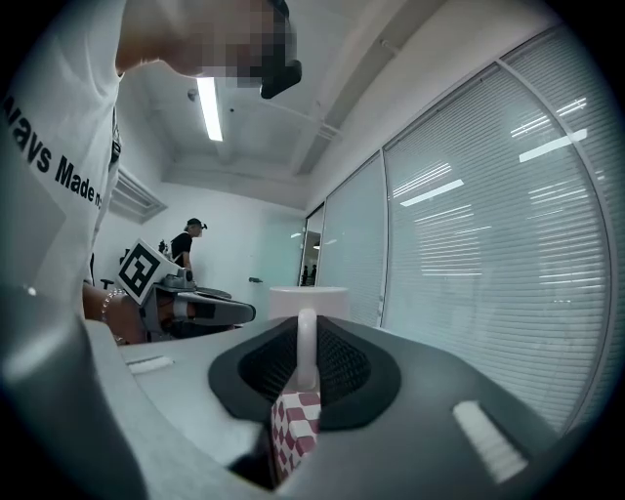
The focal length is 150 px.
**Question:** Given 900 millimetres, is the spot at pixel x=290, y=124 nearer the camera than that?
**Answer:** nope

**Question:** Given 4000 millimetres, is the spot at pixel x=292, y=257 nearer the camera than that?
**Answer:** yep

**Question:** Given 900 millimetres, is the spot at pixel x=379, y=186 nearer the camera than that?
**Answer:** nope

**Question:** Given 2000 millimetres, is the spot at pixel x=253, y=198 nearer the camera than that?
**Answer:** nope

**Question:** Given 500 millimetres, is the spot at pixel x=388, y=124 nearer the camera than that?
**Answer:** nope

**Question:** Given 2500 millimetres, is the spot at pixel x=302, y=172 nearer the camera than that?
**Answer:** nope

